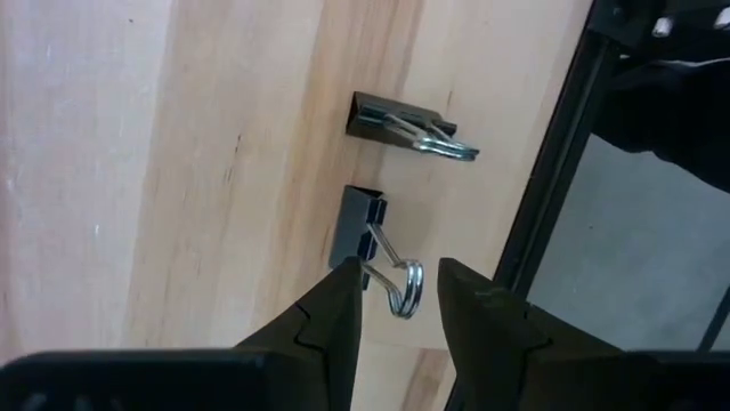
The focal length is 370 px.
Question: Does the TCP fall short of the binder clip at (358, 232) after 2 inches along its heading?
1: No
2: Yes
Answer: 1

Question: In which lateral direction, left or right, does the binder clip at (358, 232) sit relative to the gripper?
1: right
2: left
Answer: 2

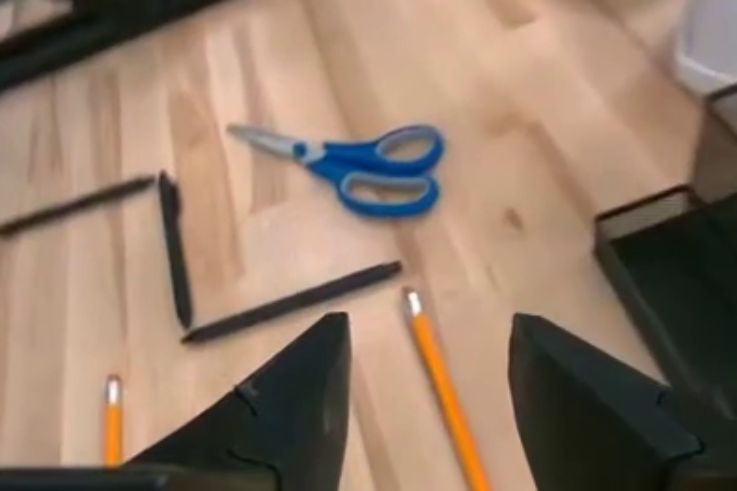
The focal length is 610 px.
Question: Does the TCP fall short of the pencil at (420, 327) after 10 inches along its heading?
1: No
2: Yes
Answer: 1

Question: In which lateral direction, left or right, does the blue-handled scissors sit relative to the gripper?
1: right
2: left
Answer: 2

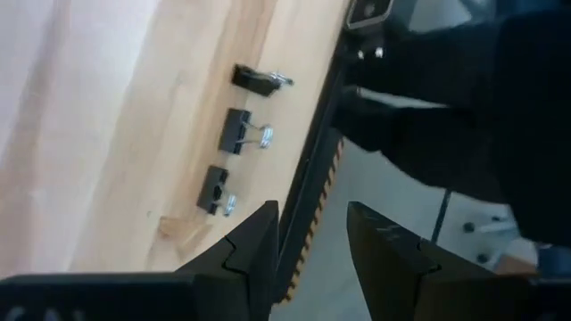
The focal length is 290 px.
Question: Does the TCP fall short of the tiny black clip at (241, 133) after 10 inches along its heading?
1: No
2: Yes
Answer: 1

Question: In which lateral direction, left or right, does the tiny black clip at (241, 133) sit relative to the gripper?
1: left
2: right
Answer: 1

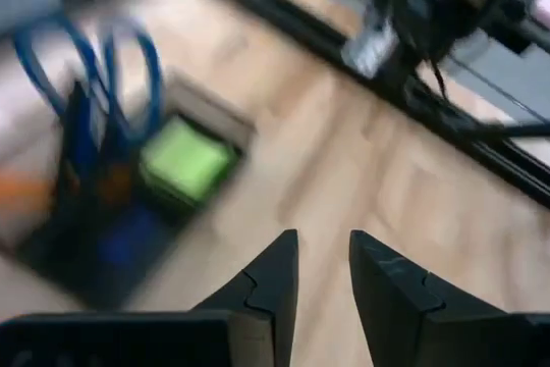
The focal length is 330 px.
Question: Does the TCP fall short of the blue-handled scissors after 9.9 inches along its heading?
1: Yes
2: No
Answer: 2

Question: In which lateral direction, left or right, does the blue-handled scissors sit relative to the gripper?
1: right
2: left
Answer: 2

